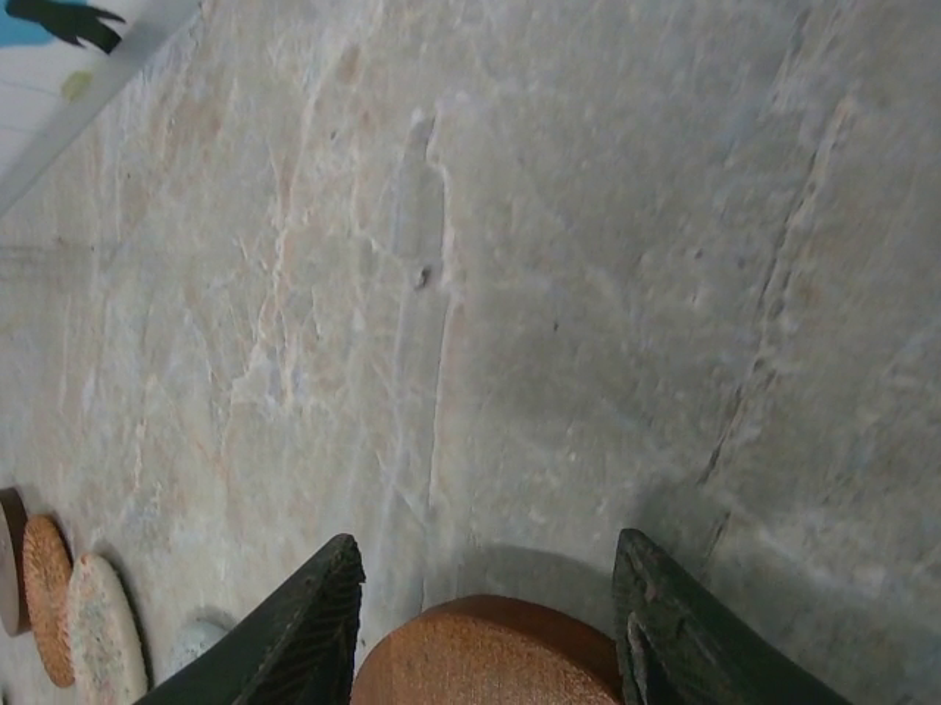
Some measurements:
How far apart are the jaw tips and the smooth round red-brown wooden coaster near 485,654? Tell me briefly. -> Roughly 0.023 m.
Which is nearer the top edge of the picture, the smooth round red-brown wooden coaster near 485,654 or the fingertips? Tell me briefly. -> The fingertips are nearer the top of the picture than the smooth round red-brown wooden coaster near 485,654.
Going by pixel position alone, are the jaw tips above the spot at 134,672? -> Yes.
